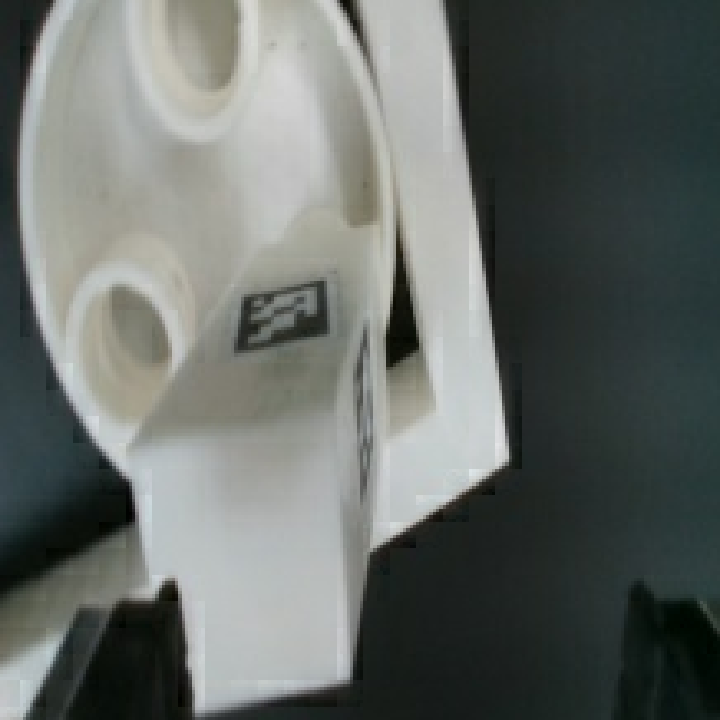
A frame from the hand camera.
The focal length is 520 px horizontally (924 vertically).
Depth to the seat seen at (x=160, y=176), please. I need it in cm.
About 16.5 cm.
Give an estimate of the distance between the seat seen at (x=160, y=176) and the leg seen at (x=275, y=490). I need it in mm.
roughly 95 mm
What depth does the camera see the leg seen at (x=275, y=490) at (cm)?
Roughly 9.7 cm.
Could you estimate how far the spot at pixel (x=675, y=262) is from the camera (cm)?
Around 19.7 cm.
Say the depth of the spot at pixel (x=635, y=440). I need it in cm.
I'd estimate 21.2 cm.
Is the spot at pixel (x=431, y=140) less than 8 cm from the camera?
No
